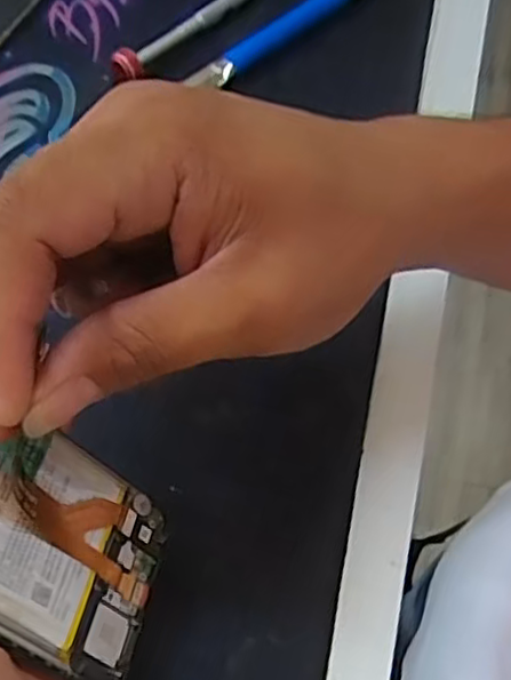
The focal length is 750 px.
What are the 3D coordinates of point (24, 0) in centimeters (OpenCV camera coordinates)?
(-12.6, -17.7, 42.5)

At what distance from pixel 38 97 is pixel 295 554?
26.4 centimetres

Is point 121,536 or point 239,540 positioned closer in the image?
point 121,536

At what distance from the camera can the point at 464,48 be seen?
0.492 metres

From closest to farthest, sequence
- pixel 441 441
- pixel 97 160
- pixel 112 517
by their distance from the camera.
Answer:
1. pixel 97 160
2. pixel 112 517
3. pixel 441 441

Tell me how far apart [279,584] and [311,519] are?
0.096 feet

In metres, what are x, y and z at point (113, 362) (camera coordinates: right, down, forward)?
(-0.037, 0.007, 0.193)

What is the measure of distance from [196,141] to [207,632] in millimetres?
174

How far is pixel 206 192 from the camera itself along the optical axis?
0.191 m

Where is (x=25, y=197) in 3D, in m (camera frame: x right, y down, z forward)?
(-0.053, -0.032, 0.175)

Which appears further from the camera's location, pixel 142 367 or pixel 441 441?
pixel 441 441

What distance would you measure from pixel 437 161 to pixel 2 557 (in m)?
0.170

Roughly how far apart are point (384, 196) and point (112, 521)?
0.125 meters

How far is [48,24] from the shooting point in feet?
1.384

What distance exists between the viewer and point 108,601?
219 mm

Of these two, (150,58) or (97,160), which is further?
(150,58)

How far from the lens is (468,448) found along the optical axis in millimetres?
1392

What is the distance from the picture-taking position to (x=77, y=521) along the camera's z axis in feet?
0.731

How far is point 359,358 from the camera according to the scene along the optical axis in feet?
1.004

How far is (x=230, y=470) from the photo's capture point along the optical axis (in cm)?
29.8

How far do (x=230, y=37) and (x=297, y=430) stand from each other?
23.4 centimetres

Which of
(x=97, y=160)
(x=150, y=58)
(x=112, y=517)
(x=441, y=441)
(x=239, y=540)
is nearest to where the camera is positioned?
(x=97, y=160)

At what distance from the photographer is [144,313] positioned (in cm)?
19.4
